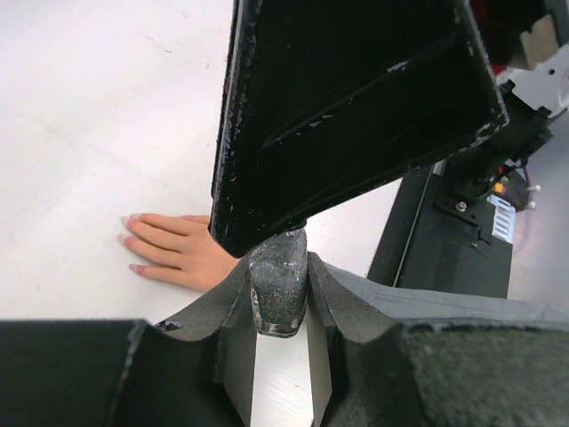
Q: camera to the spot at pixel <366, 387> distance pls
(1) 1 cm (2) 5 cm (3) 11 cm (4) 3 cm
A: (2) 5 cm
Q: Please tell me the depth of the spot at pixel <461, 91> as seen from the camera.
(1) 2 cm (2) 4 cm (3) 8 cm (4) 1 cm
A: (3) 8 cm
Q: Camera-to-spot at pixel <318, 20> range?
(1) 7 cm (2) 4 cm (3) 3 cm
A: (1) 7 cm
